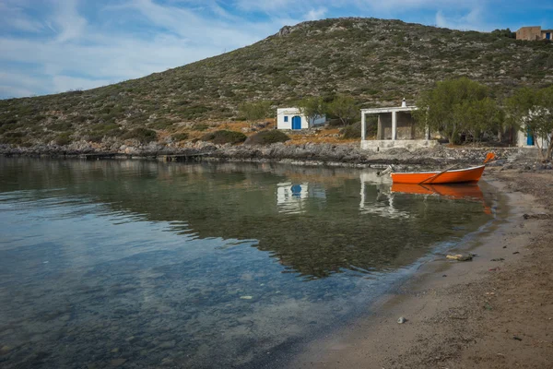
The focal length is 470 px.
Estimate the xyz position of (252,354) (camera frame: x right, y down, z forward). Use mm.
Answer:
(-340, 2463, 6750)

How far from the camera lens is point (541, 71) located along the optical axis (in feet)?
254

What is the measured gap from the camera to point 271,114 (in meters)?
72.8

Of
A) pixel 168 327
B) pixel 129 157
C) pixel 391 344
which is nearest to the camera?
pixel 391 344

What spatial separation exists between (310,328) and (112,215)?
1422cm

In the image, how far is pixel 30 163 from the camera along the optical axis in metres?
53.2

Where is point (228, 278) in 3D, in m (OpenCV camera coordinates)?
(-1.11, 2.15, 10.69)

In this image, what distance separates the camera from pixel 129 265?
11.9m

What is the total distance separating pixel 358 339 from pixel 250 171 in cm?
3394

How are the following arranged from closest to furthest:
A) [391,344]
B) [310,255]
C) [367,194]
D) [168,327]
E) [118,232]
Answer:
[391,344]
[168,327]
[310,255]
[118,232]
[367,194]

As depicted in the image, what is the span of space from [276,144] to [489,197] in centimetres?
3459

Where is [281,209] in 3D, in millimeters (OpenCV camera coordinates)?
(220, 1099, 20219)

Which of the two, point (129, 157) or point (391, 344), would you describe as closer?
point (391, 344)

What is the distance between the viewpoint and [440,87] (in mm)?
46219

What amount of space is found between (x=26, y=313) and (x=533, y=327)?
866 centimetres

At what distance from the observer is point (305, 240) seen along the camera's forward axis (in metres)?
14.2

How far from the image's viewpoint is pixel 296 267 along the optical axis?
1137cm

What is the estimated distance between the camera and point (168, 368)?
6512 millimetres

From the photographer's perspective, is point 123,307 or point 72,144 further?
point 72,144

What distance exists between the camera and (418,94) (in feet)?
224

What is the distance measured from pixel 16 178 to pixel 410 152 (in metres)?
33.8

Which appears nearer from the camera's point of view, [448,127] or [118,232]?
[118,232]

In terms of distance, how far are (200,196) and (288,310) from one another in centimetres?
1695
